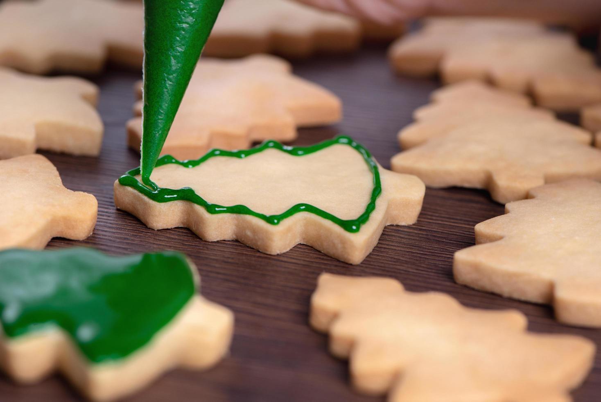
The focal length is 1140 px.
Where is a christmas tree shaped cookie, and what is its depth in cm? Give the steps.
Location: (277, 197)
Endpoints: (114, 189), (422, 199)
Span in the image = sqrt((422 - 114)^2 + (199 - 189)^2) = 308 px
Real span ≈ 8.2 cm
Distance = focal length * real span / span in the image = 1140 * 8.2 / 308 = 30.4 cm
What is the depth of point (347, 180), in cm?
31.3
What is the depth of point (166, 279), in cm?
25.7
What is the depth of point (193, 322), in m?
0.251
